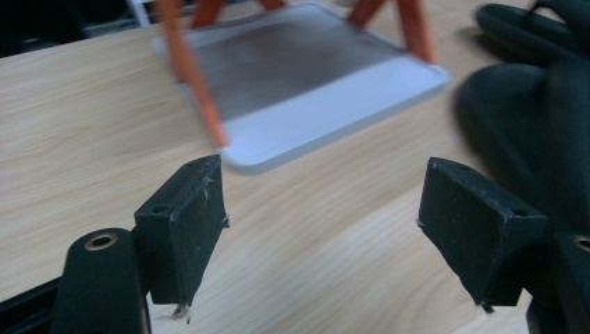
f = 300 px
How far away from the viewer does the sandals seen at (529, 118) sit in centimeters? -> 24.4
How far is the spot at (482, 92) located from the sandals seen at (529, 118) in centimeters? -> 4.5
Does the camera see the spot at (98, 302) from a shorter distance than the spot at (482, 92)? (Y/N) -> Y.
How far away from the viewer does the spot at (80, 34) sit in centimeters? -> 123.7
